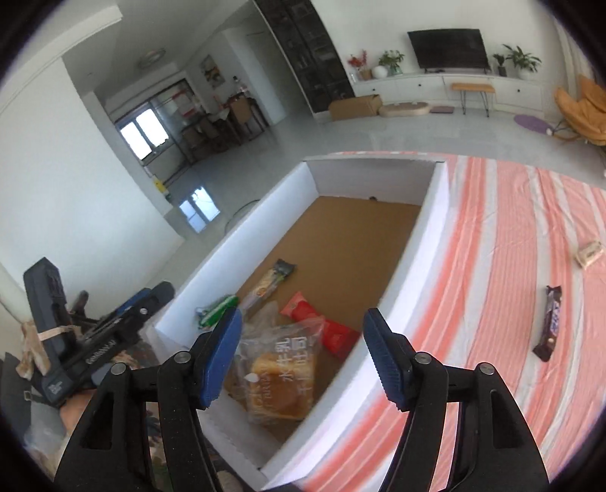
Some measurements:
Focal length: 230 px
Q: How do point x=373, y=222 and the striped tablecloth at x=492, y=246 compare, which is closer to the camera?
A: I'd say the striped tablecloth at x=492, y=246.
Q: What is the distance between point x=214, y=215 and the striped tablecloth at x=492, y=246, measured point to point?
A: 2.29m or so.
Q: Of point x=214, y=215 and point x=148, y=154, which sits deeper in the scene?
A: Point x=148, y=154, it's more distant.
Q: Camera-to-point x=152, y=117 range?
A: 3.54m from the camera.
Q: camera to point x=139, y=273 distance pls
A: 1.67m from the camera.
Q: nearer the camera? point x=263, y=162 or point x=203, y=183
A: That's point x=263, y=162.
